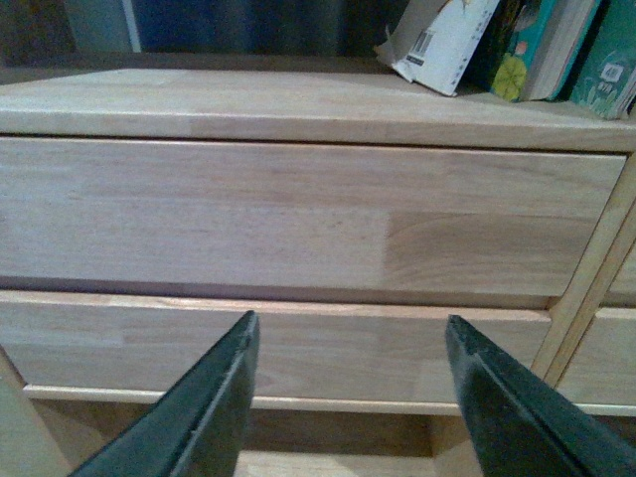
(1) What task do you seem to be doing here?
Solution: I seem to be handling or arranging books on a wooden shelf, though nothing is in my gripper yet.
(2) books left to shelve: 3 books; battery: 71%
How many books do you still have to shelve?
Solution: 3 books
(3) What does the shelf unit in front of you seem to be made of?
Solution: It seems to be made of light-coloured wood.
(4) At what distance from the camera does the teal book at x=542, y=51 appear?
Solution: around 11.9 in
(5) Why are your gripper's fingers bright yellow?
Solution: They aren't yellow; they're dark grey or black.
